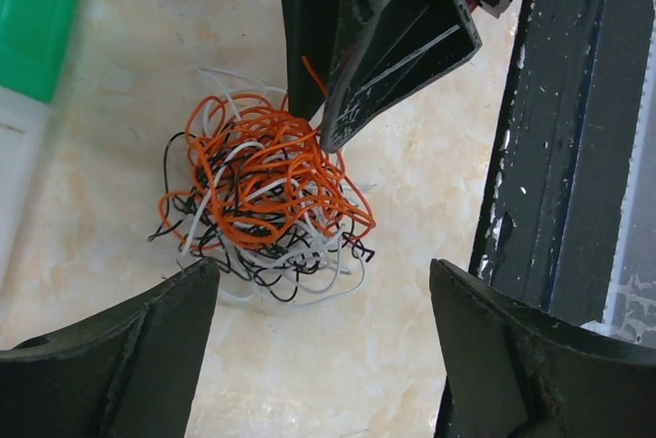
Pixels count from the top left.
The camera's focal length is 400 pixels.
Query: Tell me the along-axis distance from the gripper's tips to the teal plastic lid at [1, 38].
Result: 3.2 inches.
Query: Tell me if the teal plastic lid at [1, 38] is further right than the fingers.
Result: Nope.
